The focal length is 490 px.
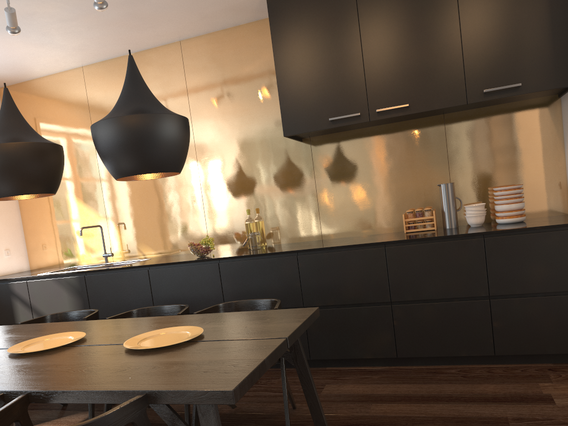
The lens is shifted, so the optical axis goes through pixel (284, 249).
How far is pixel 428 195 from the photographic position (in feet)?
12.7

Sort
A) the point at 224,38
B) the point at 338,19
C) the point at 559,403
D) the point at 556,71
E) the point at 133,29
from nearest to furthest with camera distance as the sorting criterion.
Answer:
the point at 559,403
the point at 556,71
the point at 338,19
the point at 133,29
the point at 224,38

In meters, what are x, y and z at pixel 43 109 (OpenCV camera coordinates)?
(-2.41, -1.41, 4.91)

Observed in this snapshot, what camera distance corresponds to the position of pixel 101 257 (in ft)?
16.1

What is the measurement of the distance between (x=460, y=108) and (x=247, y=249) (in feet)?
6.52

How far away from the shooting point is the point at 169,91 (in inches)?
176

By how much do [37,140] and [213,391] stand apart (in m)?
1.51

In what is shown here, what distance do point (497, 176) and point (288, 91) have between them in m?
1.70

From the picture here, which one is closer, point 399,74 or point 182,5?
point 399,74

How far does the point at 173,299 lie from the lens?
3.90m

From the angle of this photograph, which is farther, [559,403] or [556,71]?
[556,71]

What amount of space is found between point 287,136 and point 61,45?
2.12 metres

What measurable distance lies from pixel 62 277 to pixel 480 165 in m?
3.56

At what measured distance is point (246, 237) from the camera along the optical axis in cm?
440

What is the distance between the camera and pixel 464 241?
10.4 ft

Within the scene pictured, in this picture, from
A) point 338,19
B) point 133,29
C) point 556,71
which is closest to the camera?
point 556,71

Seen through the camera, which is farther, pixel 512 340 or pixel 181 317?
pixel 512 340

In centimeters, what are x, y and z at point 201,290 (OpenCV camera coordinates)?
(-65, 32, 382)

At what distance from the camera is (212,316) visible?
8.58 feet

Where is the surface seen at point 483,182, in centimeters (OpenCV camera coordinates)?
(153, -51, 375)

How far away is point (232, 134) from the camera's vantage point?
4.32m

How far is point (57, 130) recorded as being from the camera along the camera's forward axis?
489cm

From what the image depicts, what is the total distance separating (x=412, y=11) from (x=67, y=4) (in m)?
2.38
